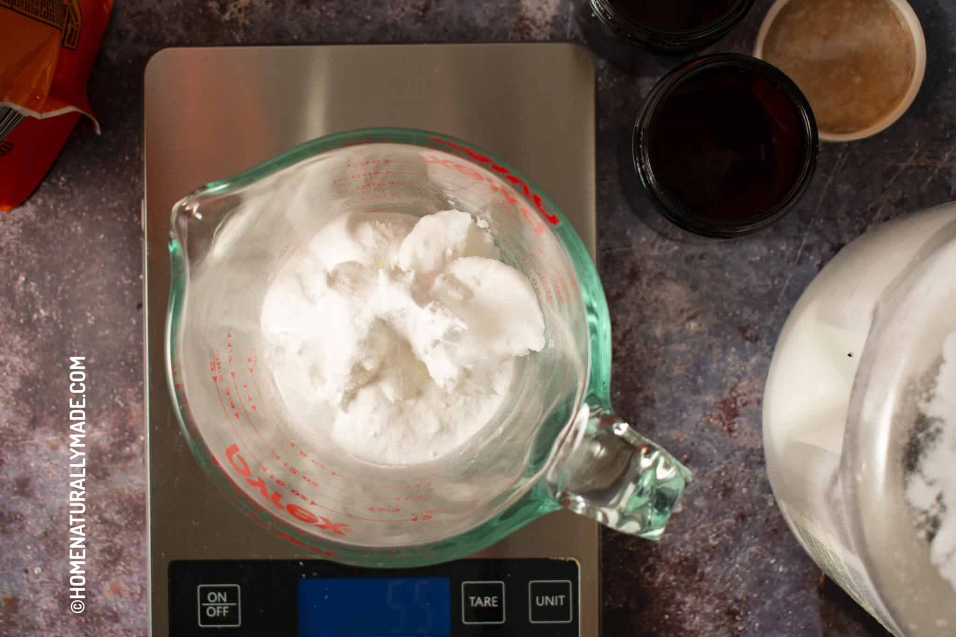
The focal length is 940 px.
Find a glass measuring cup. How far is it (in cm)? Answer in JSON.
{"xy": [457, 484], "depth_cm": 30.1}
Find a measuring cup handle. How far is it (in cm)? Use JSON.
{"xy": [615, 474], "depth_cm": 27.8}
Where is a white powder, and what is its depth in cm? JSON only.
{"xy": [399, 332], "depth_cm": 28.6}
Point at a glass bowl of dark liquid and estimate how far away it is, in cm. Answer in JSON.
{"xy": [726, 145], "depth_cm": 35.7}
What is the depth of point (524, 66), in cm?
35.7
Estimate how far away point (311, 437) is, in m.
0.31
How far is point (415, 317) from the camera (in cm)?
27.7
